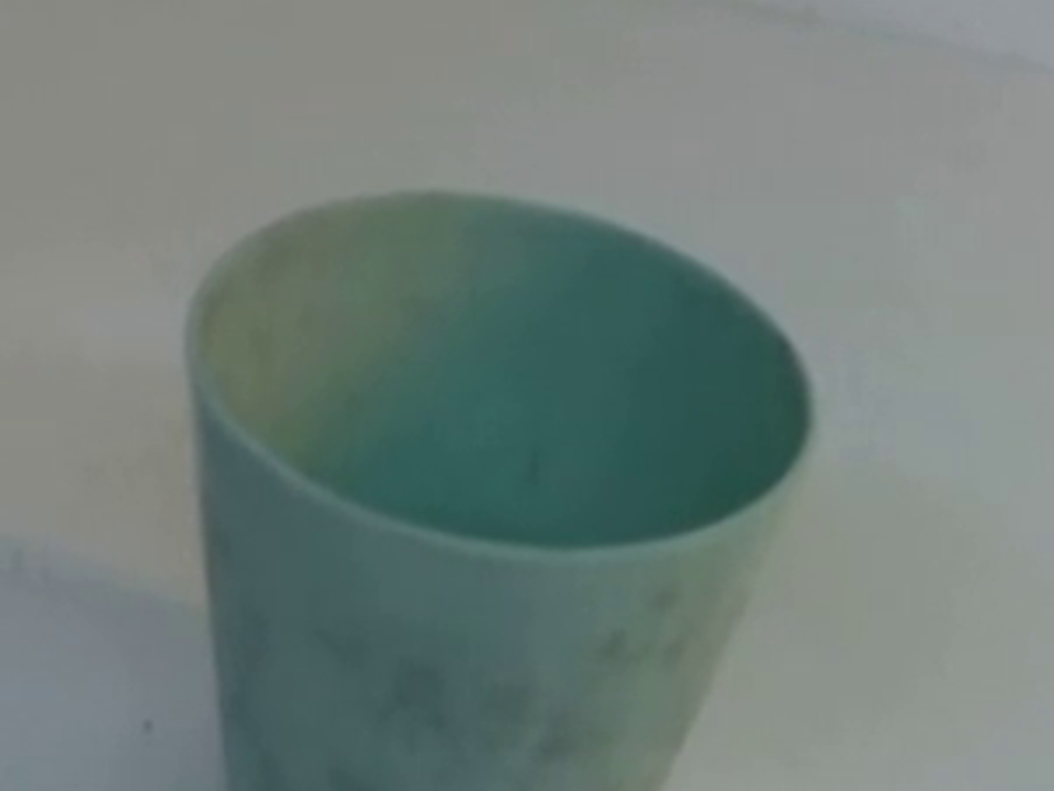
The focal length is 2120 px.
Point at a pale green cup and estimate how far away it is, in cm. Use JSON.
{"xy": [481, 572], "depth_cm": 24.0}
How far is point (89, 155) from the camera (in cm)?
45.6
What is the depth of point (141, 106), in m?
0.476
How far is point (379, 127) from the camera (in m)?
0.490
